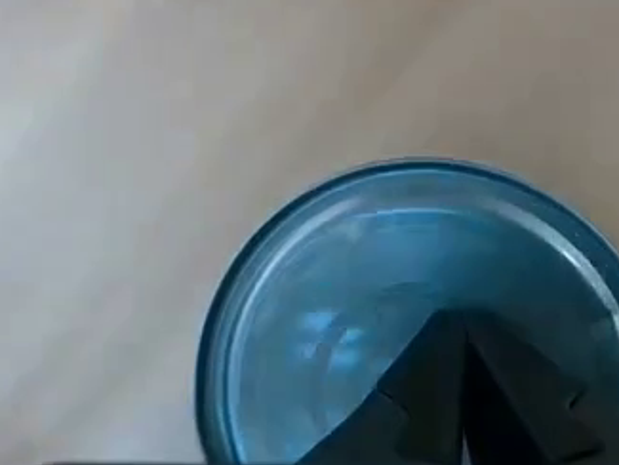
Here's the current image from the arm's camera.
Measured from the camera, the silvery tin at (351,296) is 4 inches away.
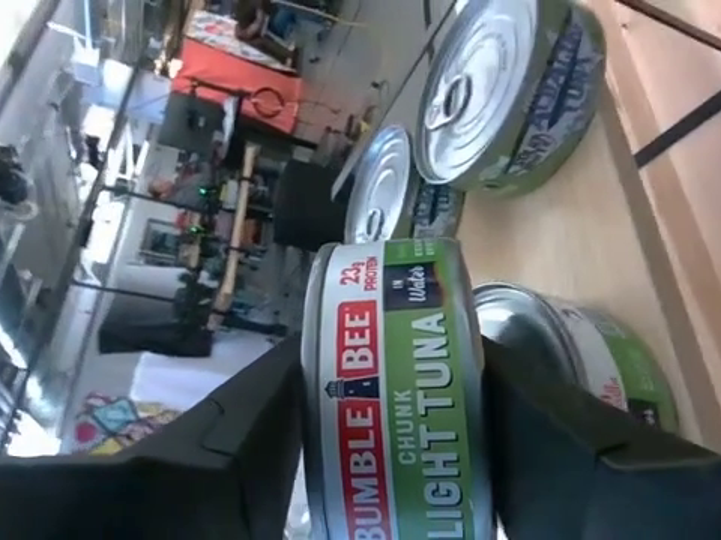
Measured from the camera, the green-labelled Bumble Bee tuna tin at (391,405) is 3 inches away.
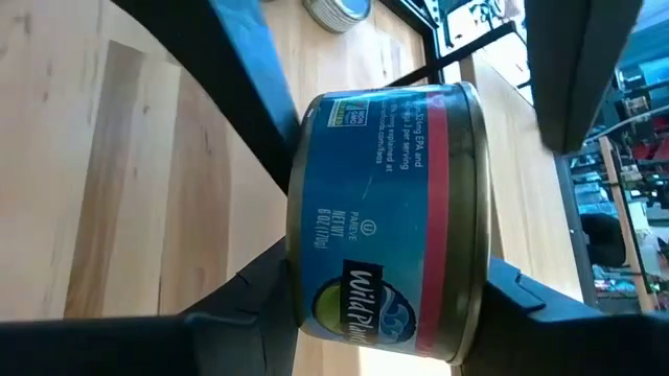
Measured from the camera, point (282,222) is 11 inches away.
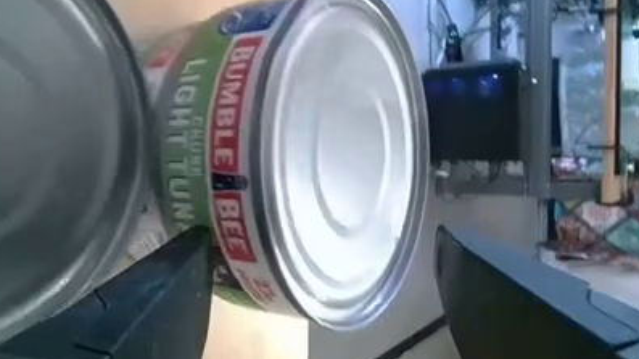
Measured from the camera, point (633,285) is 172 inches away.
